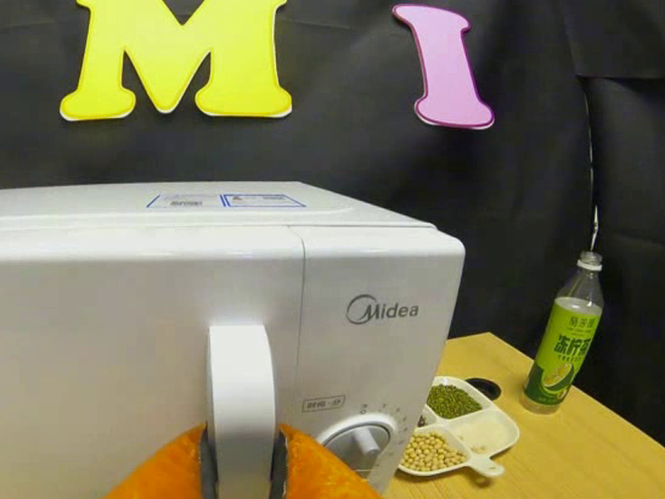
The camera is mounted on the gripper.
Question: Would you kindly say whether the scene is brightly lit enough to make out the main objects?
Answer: Yes, it's well lit

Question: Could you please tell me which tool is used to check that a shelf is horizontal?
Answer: A spirit level

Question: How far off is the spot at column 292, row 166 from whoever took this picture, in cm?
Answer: 58.5

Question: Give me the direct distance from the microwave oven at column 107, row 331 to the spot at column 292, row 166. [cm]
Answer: 50.3

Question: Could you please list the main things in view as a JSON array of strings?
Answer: ["white microwave oven", "plastic bottle with a green label", "white divided dish of beans and grains", "wooden tabletop", "yellow letter M", "pink letter I", "black curtain or cloth backdrop", "orange gripper fingers"]

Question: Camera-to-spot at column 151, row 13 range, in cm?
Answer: 45.4

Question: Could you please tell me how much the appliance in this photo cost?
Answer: I'm sorry, but the photo doesn't show what the appliance cost, so I can't tell.

